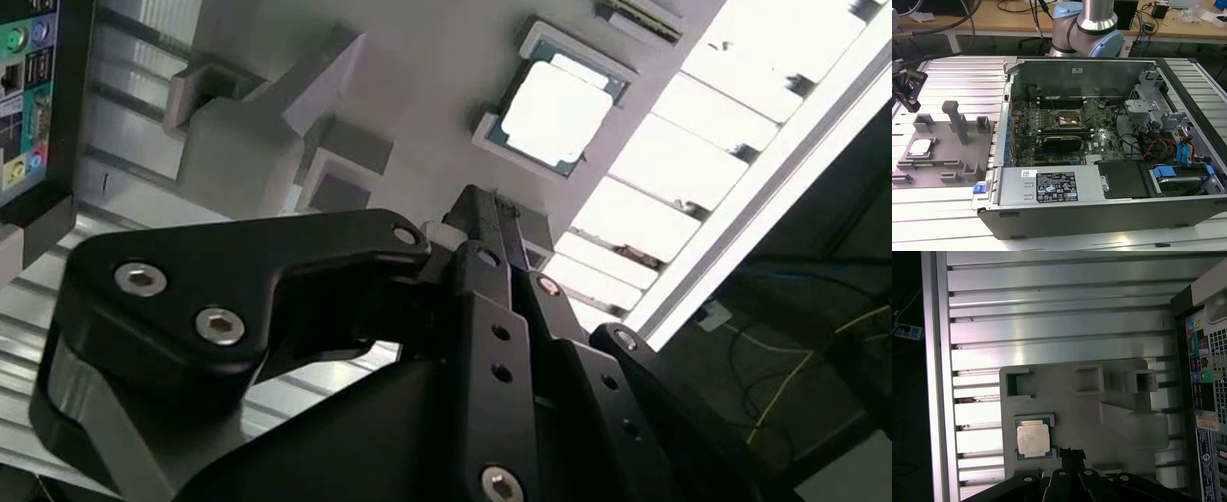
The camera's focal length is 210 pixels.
| depth reading for the cpu at (1032,439) | 0.280 m |
| farther object (the point at (906,493) | the point at (1177,413)) | The point at (906,493) |
| estimated depth of the point at (1114,345) | 0.310 m |
